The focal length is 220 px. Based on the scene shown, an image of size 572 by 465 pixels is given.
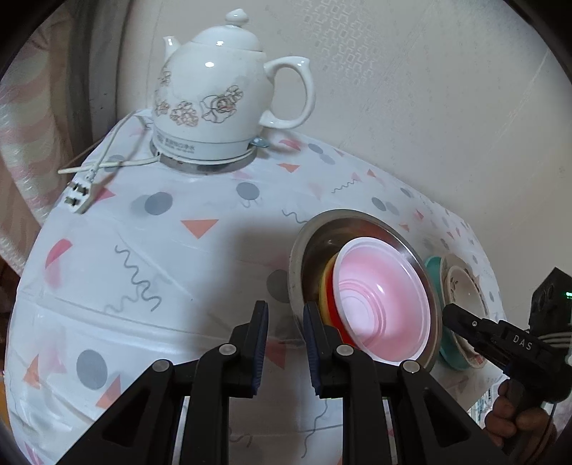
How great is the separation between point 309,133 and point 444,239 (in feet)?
1.210

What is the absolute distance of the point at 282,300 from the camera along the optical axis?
0.609 feet

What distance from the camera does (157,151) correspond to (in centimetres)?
22.2

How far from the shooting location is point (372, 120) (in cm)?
35.8

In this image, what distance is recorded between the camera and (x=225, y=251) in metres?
0.192

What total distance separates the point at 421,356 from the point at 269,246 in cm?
17.4

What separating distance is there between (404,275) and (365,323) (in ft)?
0.186

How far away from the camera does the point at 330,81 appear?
291 mm

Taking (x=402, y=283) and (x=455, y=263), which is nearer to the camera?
(x=402, y=283)

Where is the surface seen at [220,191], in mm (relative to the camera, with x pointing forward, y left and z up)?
(230, 71, 64)

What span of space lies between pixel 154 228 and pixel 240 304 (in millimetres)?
107

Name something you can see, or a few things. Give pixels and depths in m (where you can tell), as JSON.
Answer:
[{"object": "small floral bowl", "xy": [465, 290], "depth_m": 0.293}, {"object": "teal plate", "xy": [434, 265], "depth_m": 0.290}, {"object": "pink bowl", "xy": [383, 304], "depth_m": 0.182}, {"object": "steel bowl", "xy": [297, 250]}, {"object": "white ceramic kettle", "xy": [215, 104], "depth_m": 0.172}]

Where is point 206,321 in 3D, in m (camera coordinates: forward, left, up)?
(0.153, 0.060, -0.055)

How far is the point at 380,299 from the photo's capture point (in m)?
0.184

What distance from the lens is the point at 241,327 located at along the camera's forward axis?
0.311 ft

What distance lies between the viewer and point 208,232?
19.6 centimetres

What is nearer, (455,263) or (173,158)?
(173,158)

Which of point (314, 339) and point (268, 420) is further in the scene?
point (268, 420)
